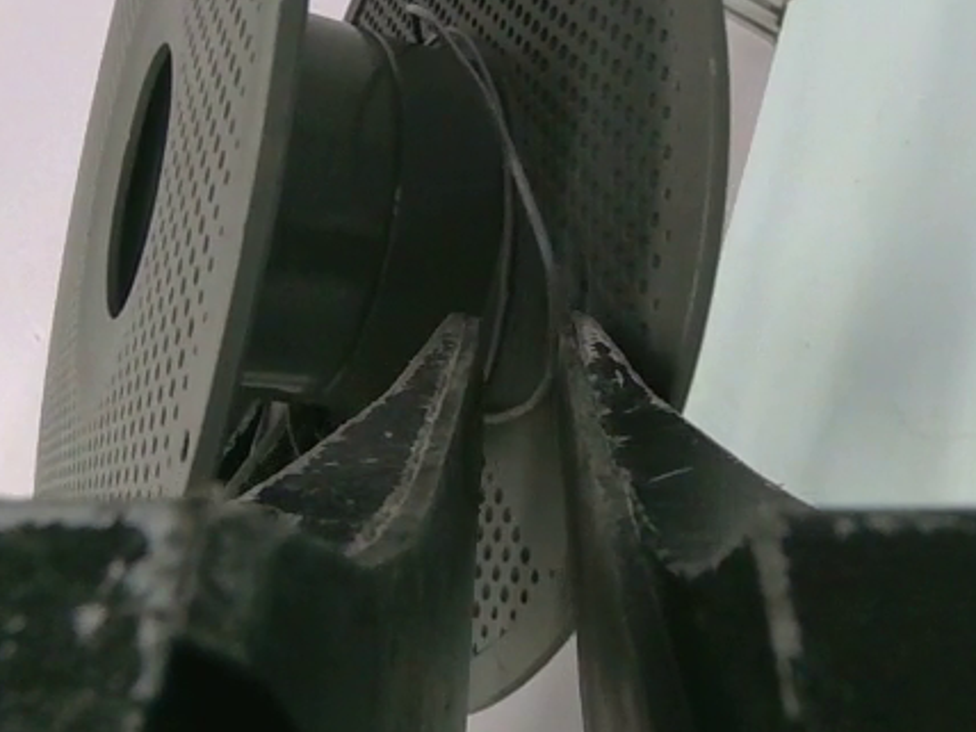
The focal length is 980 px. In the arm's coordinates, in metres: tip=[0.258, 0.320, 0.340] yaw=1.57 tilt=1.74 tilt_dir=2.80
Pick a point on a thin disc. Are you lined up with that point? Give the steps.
Thin disc: pixel (176, 199)
Going straight down, the gripper lands at: (519, 339)
Gap right in the picture ≈ -0.005 m
Gap up in the picture ≈ 0.008 m
Picture right, in the arm's axes = (cos(yaw), sin(yaw)) = (cos(1.57), sin(1.57)) = (0.001, 1.000)
Picture up, in the arm's axes = (-sin(yaw), cos(yaw)) = (-1.000, 0.001)
Move = gap right × picture right + gap up × picture up = -0.005 × (0.001, 1.000) + 0.008 × (-1.000, 0.001) = (-0.008, -0.005) m
Goal = tip + move = (0.258, 0.320) + (-0.008, -0.005) = (0.250, 0.315) m
Length of the move = √((-0.008)² + (-0.005)²) = 0.009 m
Lined up (within 0.02 m)? 0.009 < 0.02, so yes
